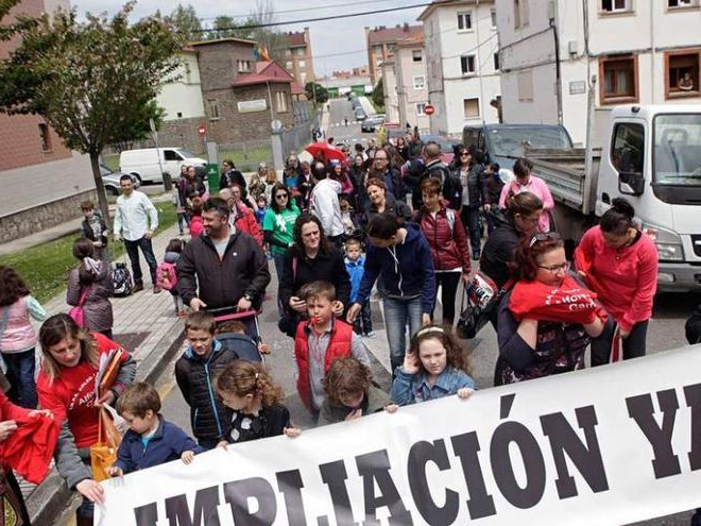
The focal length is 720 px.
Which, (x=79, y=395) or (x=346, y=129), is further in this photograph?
(x=346, y=129)

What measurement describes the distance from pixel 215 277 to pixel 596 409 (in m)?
3.20

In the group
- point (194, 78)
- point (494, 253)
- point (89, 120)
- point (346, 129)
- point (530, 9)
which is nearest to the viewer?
point (494, 253)

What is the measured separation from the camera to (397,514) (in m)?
3.60

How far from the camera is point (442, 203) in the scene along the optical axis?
6.64m

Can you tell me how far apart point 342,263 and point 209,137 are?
2180 inches

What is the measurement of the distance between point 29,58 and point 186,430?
8.01 metres

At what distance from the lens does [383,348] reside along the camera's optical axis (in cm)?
771

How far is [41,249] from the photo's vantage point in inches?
698

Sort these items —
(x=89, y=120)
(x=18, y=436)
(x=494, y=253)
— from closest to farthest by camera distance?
(x=18, y=436)
(x=494, y=253)
(x=89, y=120)

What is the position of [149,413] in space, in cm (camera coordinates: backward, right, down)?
(-364, -101, 76)

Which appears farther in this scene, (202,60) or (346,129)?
(346,129)

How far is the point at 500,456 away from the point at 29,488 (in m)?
3.41

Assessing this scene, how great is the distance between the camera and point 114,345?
4.25 meters

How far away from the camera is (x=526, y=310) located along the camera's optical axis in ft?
11.7

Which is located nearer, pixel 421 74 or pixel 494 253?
pixel 494 253

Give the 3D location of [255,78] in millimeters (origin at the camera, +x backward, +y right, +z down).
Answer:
(-57757, -7620, -14838)

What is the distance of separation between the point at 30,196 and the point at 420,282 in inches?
743

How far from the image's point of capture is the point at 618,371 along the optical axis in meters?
3.73

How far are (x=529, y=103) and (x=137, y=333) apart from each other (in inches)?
889

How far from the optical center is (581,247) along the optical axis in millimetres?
5354

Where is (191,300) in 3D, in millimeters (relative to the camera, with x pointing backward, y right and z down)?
(-5543, -1219, 286)

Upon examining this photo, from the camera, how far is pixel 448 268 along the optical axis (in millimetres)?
6572
